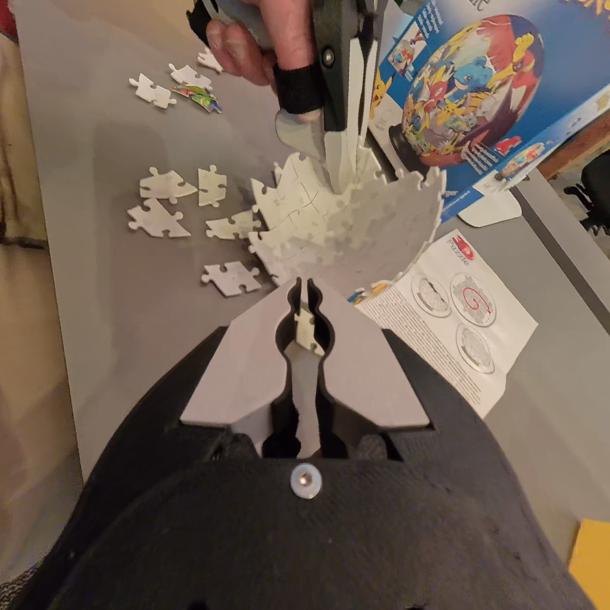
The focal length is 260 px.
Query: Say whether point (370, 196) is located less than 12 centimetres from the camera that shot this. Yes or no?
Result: No.
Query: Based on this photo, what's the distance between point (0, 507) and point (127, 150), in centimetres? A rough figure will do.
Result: Approximately 24 centimetres.
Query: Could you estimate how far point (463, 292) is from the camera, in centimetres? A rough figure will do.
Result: Approximately 28 centimetres.
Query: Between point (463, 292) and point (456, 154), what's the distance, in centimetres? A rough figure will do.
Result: Approximately 14 centimetres.
